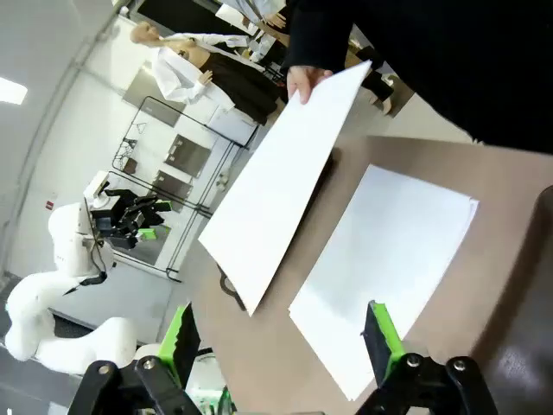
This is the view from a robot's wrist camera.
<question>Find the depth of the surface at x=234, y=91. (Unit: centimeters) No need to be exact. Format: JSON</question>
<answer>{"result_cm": 198}</answer>
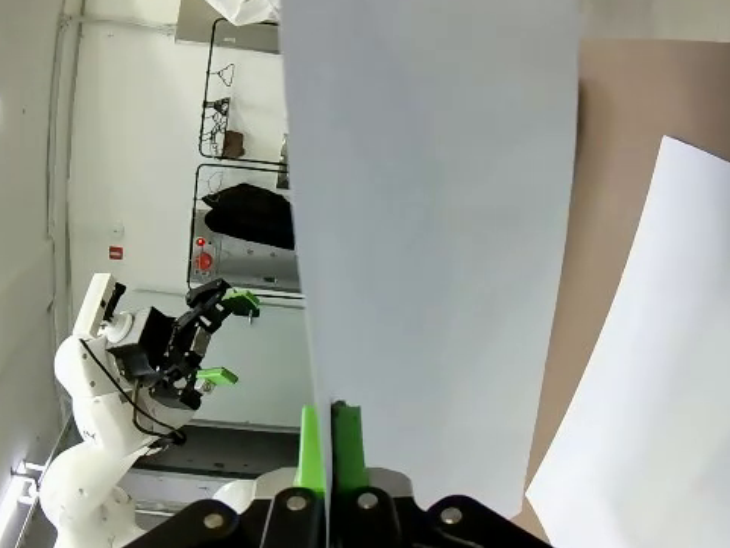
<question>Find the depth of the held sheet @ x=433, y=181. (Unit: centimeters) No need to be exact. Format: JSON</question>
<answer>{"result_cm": 15}</answer>
